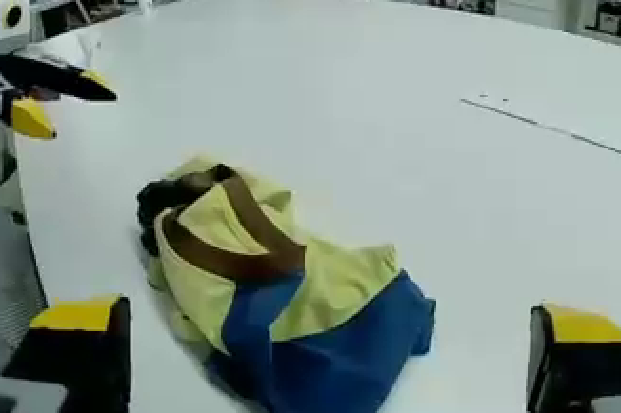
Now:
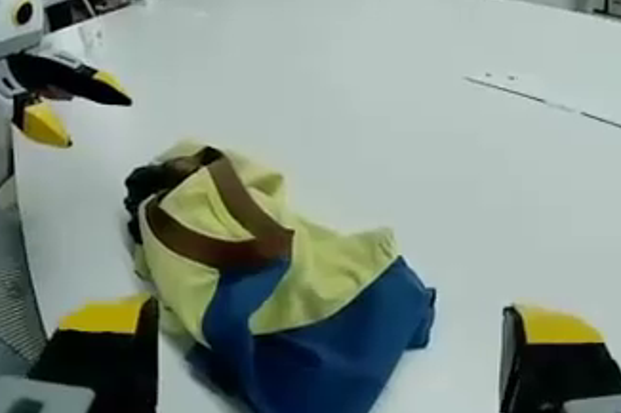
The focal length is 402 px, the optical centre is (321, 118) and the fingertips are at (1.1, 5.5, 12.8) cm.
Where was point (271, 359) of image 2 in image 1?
[286, 365]
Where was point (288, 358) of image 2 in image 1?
[301, 364]
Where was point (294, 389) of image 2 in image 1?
[307, 392]
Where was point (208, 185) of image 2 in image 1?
[223, 201]
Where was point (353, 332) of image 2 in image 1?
[360, 339]
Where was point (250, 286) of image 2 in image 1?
[266, 297]
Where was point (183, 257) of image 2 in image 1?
[201, 270]
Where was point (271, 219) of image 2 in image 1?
[284, 235]
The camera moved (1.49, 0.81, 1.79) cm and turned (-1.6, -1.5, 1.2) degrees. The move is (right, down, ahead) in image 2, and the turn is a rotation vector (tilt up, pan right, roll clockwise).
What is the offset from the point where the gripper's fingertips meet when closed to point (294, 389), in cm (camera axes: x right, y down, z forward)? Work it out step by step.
Same point in image 1: (307, 392)
Lens distortion: too large to triangulate
Depth ≈ 16.8 cm
Right of the camera ≈ -1.4 cm
Down from the camera ≈ 13.6 cm
Offset = (right, down, depth) − fingertips = (-1.4, 13.6, 16.8) − (1.1, 5.5, 12.8) = (-2.5, 8.1, 4.0) cm
Would closing now pinch that exact spot? no
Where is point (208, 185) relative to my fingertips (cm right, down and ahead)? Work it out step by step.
Same point in image 1: (223, 201)
Lens distortion: small
Without the rotation = (223, 201) rotated by (1.6, 1.5, -1.2) degrees = (236, 191)
Shift in x = 236 − 208 = 28 px
Pixels from centre = 236 − 321 = -85 px
Depth = (focal length × move right − pixels from centre × move ahead) ÷ shift = (402 × 1.49 − (-85) × 1.79) ÷ 28 = (598.98 − (-152.15)) ÷ 28 = 751.13 ÷ 28 = 26.8 cm
Right of the camera ≈ -7.8 cm
Down from the camera ≈ 4.7 cm
Offset = (right, down, depth) − fingertips = (-7.8, 4.7, 26.8) − (1.1, 5.5, 12.8) = (-8.9, -0.8, 14.0) cm
Would closing now pinch that exact spot? no
